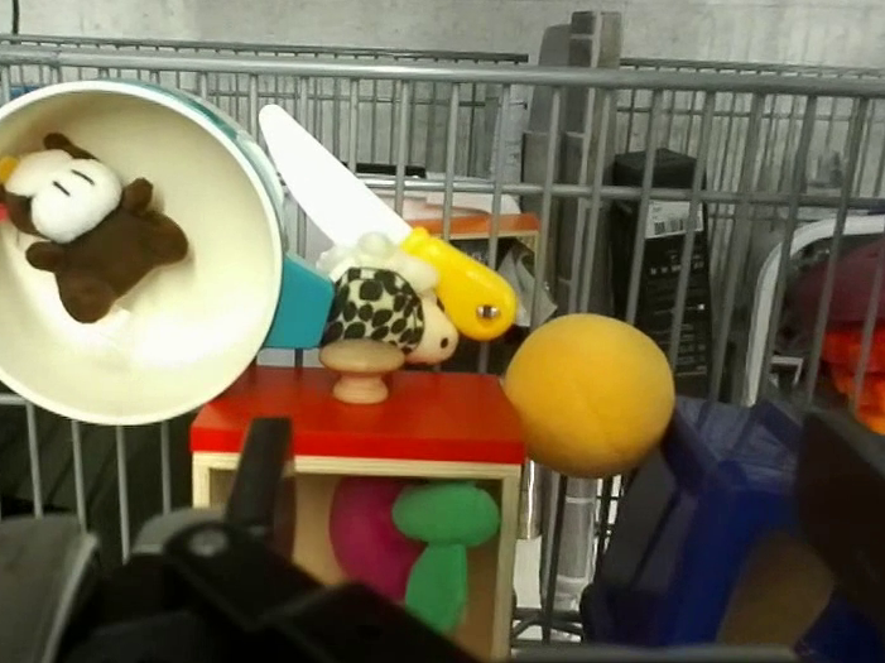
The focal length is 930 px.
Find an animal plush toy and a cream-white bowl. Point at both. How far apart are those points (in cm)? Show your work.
Animal plush toy: at (57, 192), depth ≈ 34.1 cm
Cream-white bowl: at (140, 366), depth ≈ 37.2 cm
Gap in the image plane ≈ 6.8 cm
Depth gap = 37.2 − 34.1 = 3.1 cm
Distance = √(gap in the image plane² + depth gap²) = √(6.8² + 3.1²) = 7.5 cm
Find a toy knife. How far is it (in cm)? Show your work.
Position in the image: (349, 211)
Edge pixels: (266, 144), (507, 328)
Size in the image = √((507 − 266)² + (328 − 144)²) = 303 px
Real size ≈ 12.3 cm
Depth = focal length × real size ÷ size in the image = 930 × 12.3 ÷ 303 = 37.8 cm
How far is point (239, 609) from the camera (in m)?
0.100
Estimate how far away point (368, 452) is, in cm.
32.1
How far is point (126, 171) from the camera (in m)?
0.356
